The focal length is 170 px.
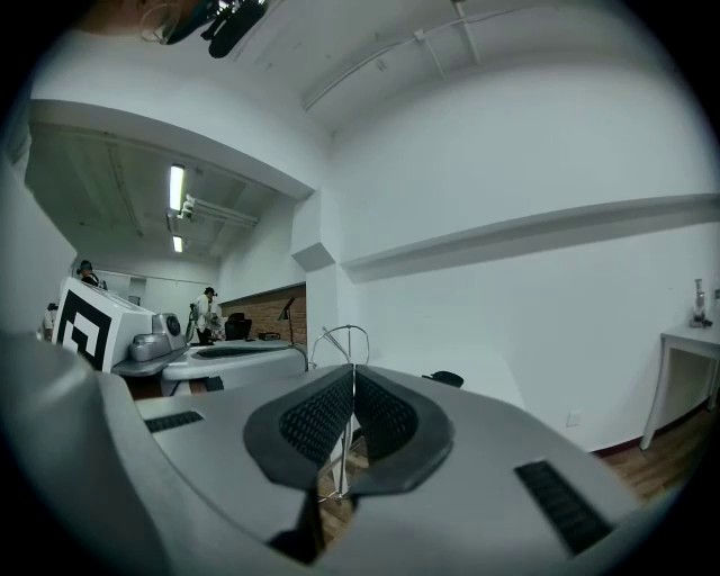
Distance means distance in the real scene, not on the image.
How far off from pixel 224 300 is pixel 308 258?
14.103 ft

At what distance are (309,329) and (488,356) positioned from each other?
1.323 metres

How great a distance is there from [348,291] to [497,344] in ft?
3.494

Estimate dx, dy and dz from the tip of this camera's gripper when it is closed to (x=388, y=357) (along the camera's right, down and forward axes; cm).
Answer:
(21.1, 47.0, 104.6)

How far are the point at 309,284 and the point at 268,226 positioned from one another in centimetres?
165.0

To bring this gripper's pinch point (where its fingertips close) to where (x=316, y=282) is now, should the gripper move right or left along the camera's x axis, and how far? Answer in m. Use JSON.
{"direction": "left", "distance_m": 0.363}

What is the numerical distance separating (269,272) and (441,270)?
211.7cm

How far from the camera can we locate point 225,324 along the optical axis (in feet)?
6.818

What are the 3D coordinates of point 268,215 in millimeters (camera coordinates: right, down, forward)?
(-1515, -1137, 2498)

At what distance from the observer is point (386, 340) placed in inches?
46.38

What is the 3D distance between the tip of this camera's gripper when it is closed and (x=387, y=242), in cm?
103.1

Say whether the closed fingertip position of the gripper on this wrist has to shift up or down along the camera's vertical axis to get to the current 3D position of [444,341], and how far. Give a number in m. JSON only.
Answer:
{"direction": "down", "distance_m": 0.293}

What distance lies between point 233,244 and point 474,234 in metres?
5.091

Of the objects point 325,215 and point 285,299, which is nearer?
point 325,215

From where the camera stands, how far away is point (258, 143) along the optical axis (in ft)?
3.121

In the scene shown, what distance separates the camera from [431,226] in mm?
901

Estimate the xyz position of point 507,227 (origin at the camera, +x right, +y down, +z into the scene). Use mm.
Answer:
(804, -307, 728)

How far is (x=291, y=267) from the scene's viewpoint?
182.9 cm

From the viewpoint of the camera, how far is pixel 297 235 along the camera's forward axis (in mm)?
1406

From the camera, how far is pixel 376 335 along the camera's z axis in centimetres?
123.4

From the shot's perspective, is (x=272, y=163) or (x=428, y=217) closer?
(x=428, y=217)

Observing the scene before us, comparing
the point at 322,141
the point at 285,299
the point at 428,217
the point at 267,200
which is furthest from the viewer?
the point at 267,200

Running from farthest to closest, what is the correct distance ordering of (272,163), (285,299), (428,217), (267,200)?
(267,200), (285,299), (272,163), (428,217)

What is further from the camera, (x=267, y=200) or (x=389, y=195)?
(x=267, y=200)

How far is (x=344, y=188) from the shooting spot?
1.374 metres

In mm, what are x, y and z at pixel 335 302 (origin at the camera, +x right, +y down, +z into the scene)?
(-182, 134, 1258)

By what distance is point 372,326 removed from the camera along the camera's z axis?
1.256 m
